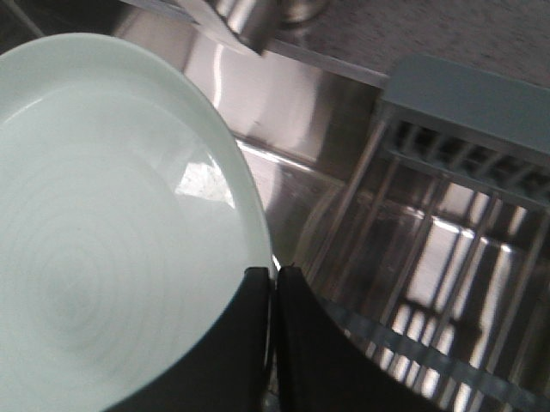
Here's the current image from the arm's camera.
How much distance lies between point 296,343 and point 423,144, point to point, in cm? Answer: 21.2
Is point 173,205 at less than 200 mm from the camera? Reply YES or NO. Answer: YES
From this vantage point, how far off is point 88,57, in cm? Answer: 16.1
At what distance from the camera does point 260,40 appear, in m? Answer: 0.221
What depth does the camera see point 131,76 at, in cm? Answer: 15.9
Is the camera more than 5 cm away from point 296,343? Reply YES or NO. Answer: YES
